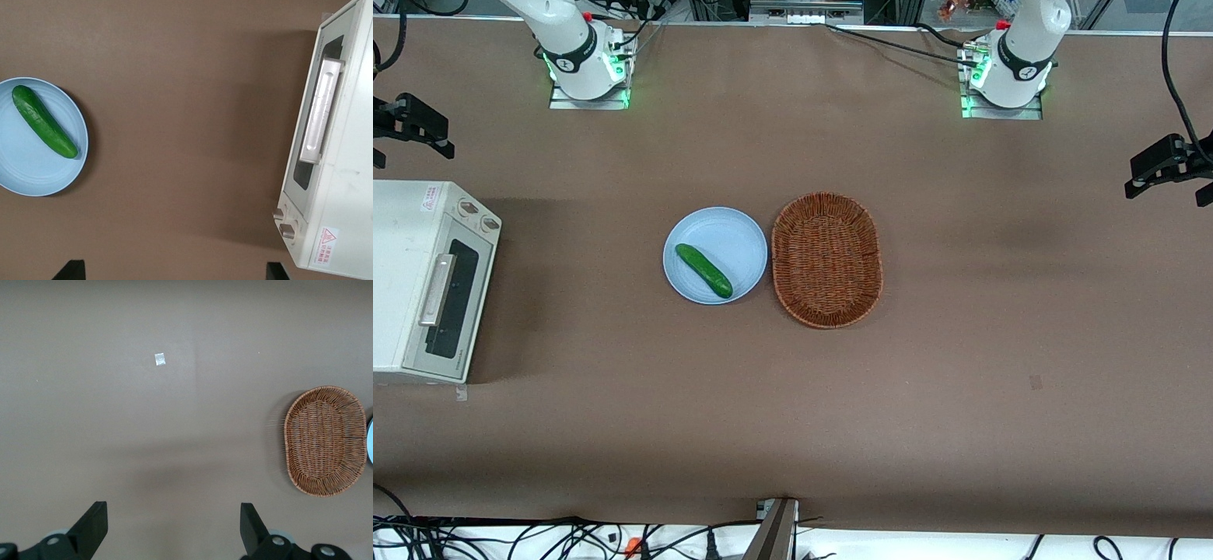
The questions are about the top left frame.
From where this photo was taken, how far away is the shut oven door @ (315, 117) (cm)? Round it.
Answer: That's 38 cm.
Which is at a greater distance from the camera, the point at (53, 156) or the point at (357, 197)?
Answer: The point at (53, 156) is the farther one.
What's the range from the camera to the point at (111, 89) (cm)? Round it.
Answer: Estimated at 59 cm.
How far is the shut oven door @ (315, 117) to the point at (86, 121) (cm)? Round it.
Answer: It's about 42 cm.
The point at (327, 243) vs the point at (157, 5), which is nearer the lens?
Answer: The closer one is the point at (327, 243).
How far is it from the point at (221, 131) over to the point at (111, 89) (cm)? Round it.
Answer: Just about 22 cm.
